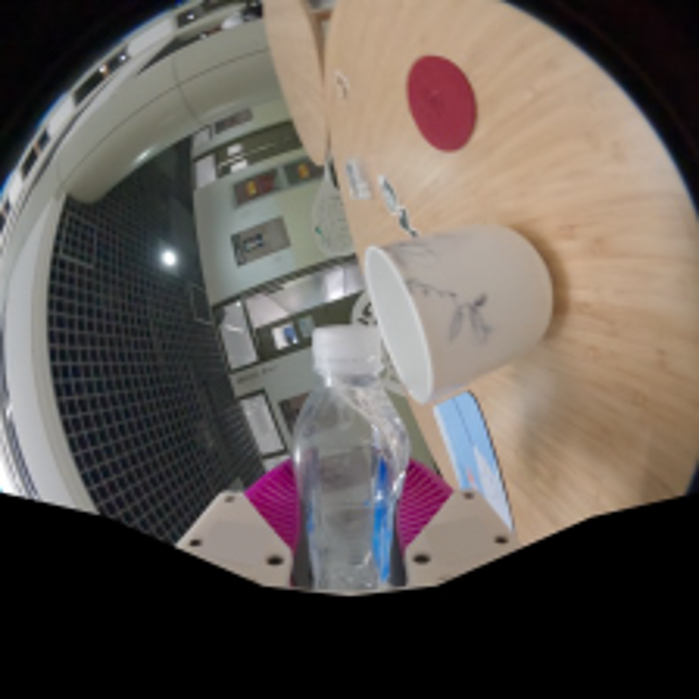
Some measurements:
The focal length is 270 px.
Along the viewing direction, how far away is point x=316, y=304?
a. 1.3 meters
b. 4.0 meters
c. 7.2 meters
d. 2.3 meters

b

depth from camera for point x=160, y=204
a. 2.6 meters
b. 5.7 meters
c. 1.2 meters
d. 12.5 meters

a

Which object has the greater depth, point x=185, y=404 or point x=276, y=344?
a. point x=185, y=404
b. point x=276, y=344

b

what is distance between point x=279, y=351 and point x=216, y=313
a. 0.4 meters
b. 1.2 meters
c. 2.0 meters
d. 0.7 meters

b

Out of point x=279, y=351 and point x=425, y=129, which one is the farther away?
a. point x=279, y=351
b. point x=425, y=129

a

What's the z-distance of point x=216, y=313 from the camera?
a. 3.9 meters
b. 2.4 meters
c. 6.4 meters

a

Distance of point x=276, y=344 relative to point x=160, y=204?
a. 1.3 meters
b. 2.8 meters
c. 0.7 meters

b

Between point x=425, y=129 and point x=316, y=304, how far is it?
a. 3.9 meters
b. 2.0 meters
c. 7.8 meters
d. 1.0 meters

a

